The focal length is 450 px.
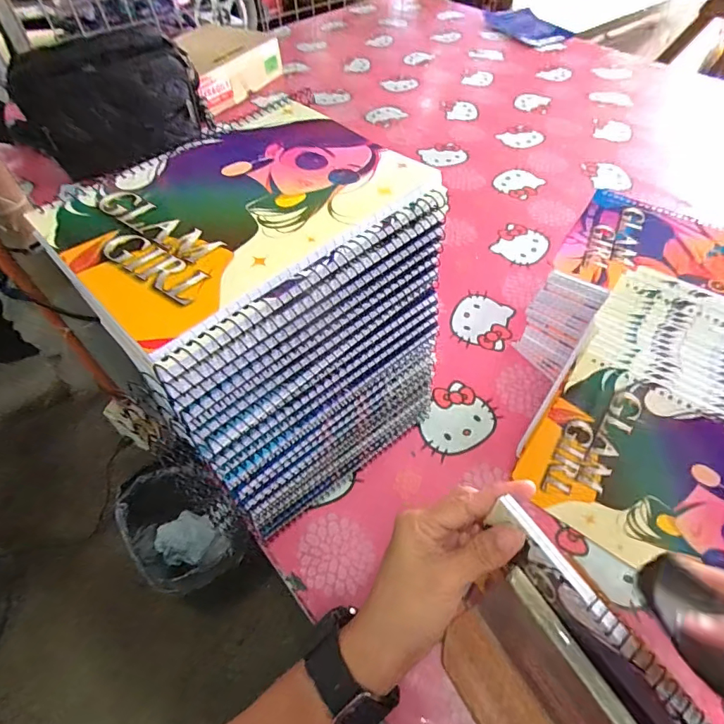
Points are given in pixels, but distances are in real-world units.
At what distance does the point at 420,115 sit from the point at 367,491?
0.766m

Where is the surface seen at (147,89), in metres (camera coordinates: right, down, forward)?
(-0.338, -0.429, 0.708)

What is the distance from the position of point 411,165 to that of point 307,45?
105.3 centimetres

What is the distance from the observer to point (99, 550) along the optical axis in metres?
1.263

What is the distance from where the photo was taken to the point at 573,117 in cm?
84.2

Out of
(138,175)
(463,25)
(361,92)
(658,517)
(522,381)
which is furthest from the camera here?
(463,25)

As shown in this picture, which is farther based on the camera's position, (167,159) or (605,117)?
(605,117)

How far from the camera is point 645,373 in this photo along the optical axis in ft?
1.122

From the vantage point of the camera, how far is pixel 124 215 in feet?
0.843

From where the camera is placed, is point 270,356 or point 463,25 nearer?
point 270,356

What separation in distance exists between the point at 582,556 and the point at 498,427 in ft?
0.435

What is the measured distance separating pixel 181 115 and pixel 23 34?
1.781ft

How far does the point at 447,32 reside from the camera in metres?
1.145

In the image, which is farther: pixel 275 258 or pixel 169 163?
pixel 169 163

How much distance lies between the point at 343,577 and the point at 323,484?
0.078m

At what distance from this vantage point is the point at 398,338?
33.5cm

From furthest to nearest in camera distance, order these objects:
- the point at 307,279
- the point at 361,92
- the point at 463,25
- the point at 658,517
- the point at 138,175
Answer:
the point at 463,25 > the point at 361,92 > the point at 658,517 > the point at 138,175 > the point at 307,279

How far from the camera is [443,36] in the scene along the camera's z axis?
1140 mm

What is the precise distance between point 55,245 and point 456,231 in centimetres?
51.5

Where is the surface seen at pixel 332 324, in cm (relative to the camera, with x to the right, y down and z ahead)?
(-1.8, -2.3, 27.0)

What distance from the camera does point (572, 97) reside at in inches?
35.25

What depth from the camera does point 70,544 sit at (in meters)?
1.268

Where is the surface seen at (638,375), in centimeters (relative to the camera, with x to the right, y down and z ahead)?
(21.1, 1.0, 34.3)
